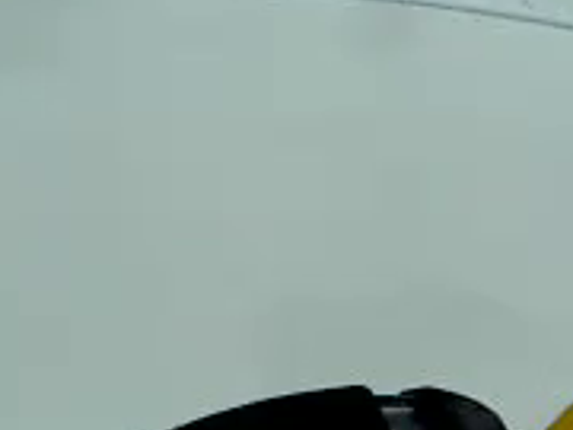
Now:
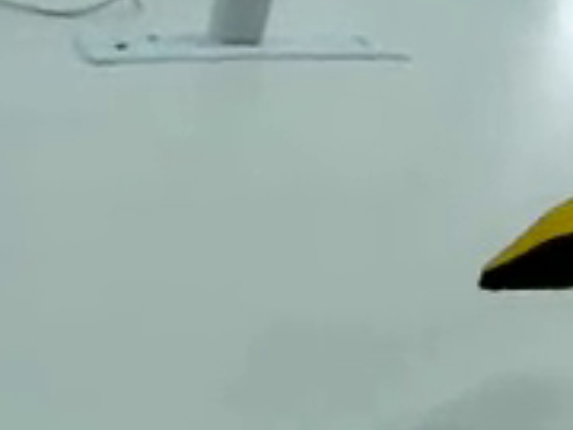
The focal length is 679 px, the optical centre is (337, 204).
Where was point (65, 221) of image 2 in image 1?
[172, 126]
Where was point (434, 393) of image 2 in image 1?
[535, 368]
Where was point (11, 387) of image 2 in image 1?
[67, 278]
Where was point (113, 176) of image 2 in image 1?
[235, 91]
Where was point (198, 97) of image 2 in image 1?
[344, 30]
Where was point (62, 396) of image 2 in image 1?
[119, 297]
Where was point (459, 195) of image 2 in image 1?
out of view
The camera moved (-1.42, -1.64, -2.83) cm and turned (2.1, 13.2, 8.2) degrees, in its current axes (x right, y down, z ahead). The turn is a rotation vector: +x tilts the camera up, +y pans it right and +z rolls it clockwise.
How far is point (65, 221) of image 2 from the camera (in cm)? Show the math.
Match in image 1: (172, 126)
Lens distortion: too large to triangulate
Depth by eye ≈ 29.1 cm
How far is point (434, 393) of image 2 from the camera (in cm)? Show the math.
Match in image 1: (535, 368)
Lens distortion: too large to triangulate
Depth by eye ≈ 25.5 cm
